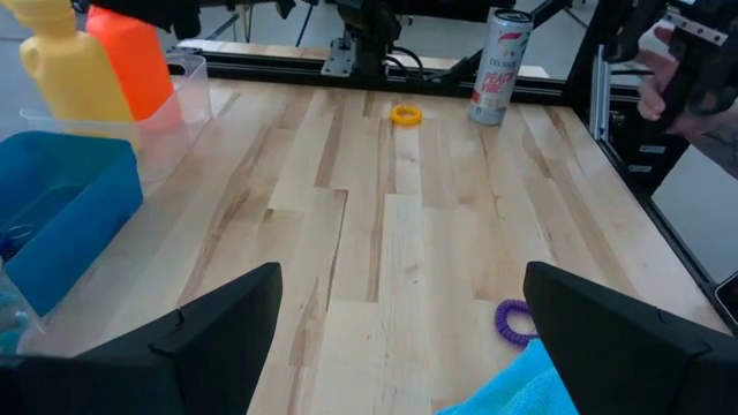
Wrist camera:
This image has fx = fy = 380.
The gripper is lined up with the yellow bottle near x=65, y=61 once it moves 317 mm to the left and 70 mm up.
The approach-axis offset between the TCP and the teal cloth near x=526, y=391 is 88 mm.
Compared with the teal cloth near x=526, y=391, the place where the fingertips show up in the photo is higher.
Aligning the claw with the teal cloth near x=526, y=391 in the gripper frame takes 89 mm to the right and 135 mm down.
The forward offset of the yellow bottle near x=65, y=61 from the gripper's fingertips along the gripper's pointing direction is 299 mm.
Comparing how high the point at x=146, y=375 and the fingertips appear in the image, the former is lower.
